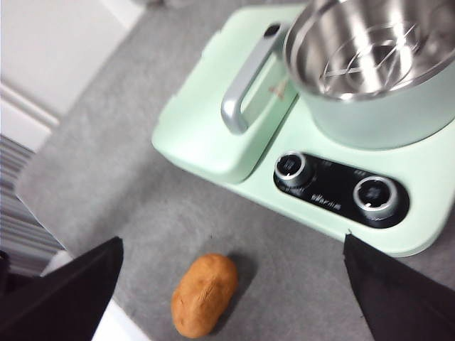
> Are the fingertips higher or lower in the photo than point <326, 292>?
higher
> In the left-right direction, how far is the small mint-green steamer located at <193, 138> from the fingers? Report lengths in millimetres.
49 millimetres left
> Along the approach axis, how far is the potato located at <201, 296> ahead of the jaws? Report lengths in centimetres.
around 16.0 centimetres
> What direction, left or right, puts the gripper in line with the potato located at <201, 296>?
left
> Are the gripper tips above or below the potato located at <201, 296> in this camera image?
above
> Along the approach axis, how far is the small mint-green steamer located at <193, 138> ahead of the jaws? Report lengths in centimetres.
around 27.6 centimetres
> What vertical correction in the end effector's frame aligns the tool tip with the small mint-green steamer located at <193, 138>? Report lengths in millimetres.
34 millimetres down
